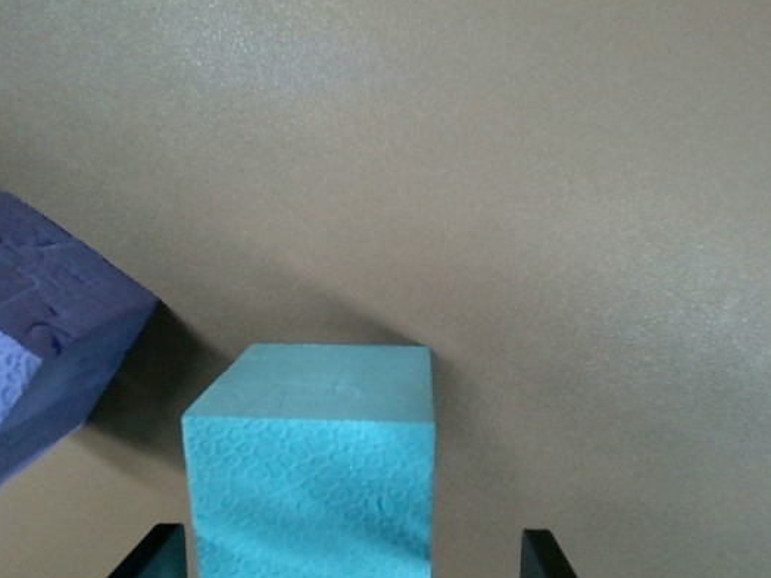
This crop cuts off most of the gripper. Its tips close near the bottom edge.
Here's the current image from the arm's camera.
In this wrist-cam shot, is the purple block @ (3, 366) on the left or the right side of the fingers? -> left
Give the straight-line distance between the teal block @ (315, 490) and the tool tip. Use inches. Number only. -> 1.6
Compute the depth of the purple block @ (3, 366) in camera coordinates. Use inches. Number only. -> 5.1
